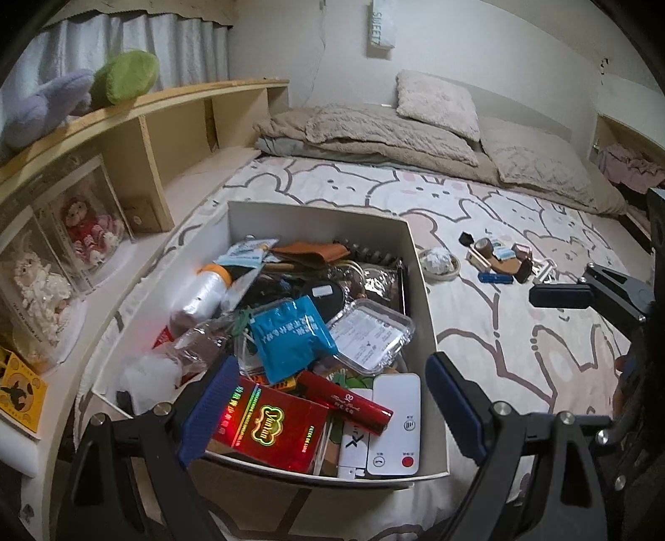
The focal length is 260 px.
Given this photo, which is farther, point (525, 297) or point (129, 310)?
point (525, 297)

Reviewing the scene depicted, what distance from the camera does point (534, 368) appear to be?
10.76 inches

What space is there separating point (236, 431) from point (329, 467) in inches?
3.02

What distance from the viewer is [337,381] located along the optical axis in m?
0.199

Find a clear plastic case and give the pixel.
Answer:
(369, 333)

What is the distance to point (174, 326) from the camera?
229 mm

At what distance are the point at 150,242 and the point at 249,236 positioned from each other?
23.8 centimetres

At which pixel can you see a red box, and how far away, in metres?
[265,425], 0.152 metres

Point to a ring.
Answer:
(437, 261)

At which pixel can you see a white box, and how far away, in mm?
(411, 266), 287 mm

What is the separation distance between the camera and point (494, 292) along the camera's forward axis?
1.328 feet

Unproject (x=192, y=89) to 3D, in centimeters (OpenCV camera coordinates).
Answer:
(-30.4, -40.7, 40.0)

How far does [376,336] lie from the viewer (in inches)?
9.05

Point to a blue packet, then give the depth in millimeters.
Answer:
(290, 333), 212 millimeters

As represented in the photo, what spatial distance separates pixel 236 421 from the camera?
0.151m

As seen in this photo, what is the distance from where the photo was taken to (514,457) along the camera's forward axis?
0.042 m

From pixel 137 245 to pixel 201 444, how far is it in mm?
508

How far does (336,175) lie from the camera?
0.757 meters

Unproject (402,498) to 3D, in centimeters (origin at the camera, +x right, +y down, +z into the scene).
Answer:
(7.0, 22.3, 17.2)

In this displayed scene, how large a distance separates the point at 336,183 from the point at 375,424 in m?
0.653

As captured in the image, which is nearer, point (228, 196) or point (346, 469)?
point (346, 469)

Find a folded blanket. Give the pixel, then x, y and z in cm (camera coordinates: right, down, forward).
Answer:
(395, 128), at (23.8, -53.9, 84.5)

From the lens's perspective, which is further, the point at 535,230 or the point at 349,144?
the point at 349,144
